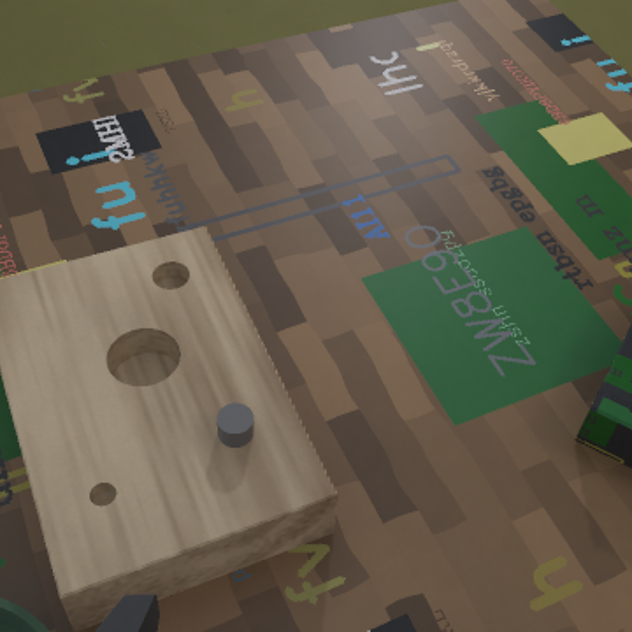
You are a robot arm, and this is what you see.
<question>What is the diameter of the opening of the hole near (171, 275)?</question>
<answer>11 mm.</answer>
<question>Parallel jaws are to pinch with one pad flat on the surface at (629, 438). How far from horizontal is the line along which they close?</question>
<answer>1 degree.</answer>
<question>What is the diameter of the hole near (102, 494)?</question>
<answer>6 mm.</answer>
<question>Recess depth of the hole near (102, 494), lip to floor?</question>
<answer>4 mm.</answer>
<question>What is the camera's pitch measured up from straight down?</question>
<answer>40 degrees.</answer>
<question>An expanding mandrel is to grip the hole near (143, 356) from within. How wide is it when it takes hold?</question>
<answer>20 mm.</answer>
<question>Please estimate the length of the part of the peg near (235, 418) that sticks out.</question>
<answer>6 mm.</answer>
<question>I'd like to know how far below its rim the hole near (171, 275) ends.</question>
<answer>7 mm.</answer>
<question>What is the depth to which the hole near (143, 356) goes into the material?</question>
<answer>11 mm.</answer>
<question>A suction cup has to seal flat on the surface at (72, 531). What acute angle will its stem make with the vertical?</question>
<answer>0 degrees.</answer>
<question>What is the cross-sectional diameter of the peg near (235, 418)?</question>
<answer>9 mm.</answer>
